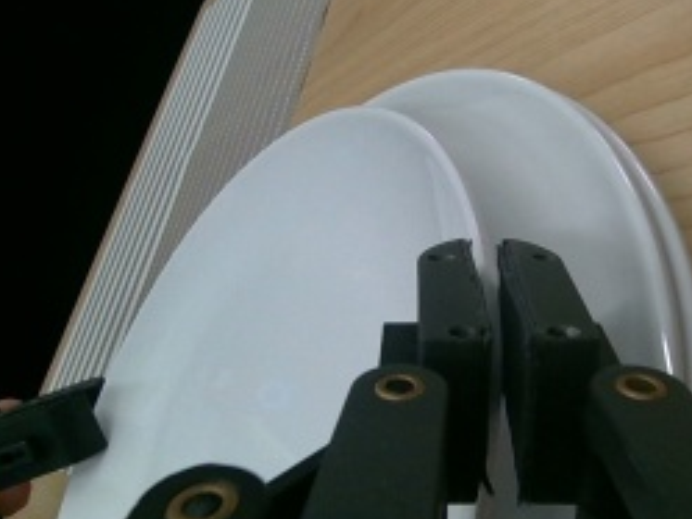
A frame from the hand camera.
Not the pixel distance, the real one: how far is the surface at [132, 201] from the surface at [632, 306]? I need it in m. Answer in a sentence.
Answer: The real-world distance between the surface at [132, 201] and the surface at [632, 306] is approximately 0.517 m.
From where the camera is, is the surface at [465, 87] the more distant one compared to the surface at [209, 364]? Return a boolean.
Answer: false
Looking at this photo, what's the depth of the surface at [507, 159]? I need it in m. Tell me briefly.
Answer: The depth of the surface at [507, 159] is 0.149 m.
need distance the surface at [351, 120] to the surface at [209, 364]
I need it in m. Answer in a sentence.
Answer: Measured point to point, the surface at [351, 120] and the surface at [209, 364] are 0.110 m apart.
What's the z-distance of the surface at [312, 228] from the camera? I need it in m. Answer in a sentence.
Answer: The surface at [312, 228] has a depth from the camera of 0.202 m.
What is the depth value of the surface at [132, 201]? I need it in m. Answer in a sentence.
Answer: The distance between the lens and the surface at [132, 201] is 0.553 m.
Figure out whether the surface at [632, 306] or the surface at [351, 120] is nearer the camera. Answer in a sentence.
Answer: Comparing the surface at [351, 120] and the surface at [632, 306], the smaller distance from the camera belongs to the surface at [632, 306].
